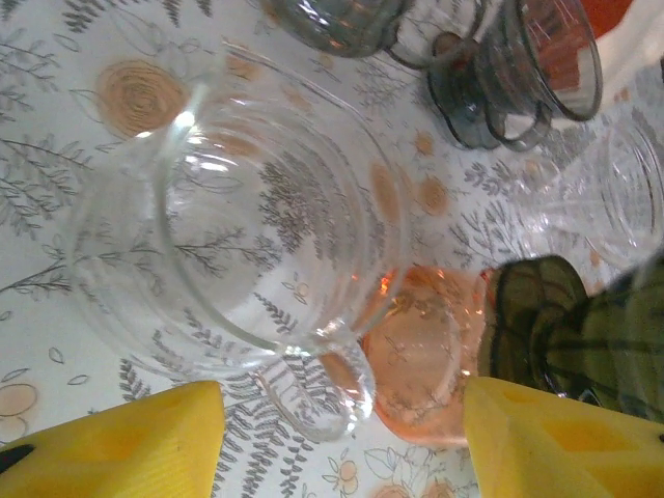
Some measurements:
The depth of pixel (411,38) is 298 mm.
When pixel (339,246) and pixel (441,267) are compared by camera distance, the farther is pixel (441,267).
Comparing pixel (575,371) with pixel (215,342), the object at greater depth is pixel (215,342).
From the look of it, pixel (32,68) is 159 mm from the camera.
The camera is separated from pixel (336,140) by 243 mm.
The straight-line distance between pixel (339,246) and pixel (215,342) is 88 mm.
